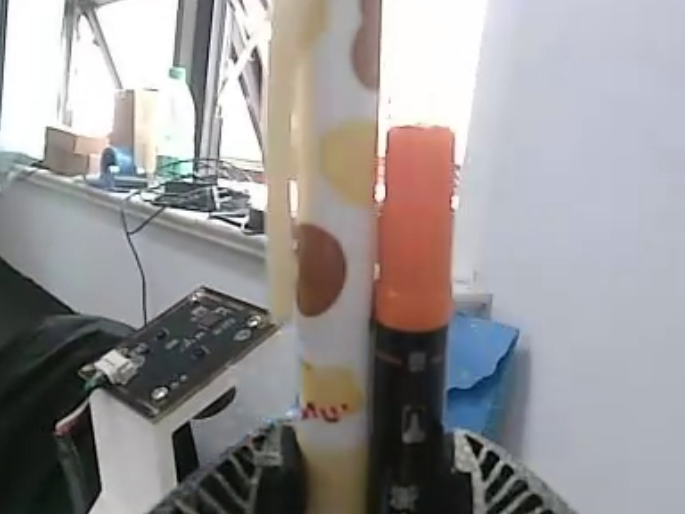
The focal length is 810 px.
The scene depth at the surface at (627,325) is fifty-nine centimetres.
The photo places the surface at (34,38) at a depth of two hundred forty-one centimetres.
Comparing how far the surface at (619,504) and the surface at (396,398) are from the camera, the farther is the surface at (619,504).
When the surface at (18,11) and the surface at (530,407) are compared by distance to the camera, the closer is the surface at (530,407).
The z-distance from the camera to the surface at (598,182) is sixty-two centimetres.
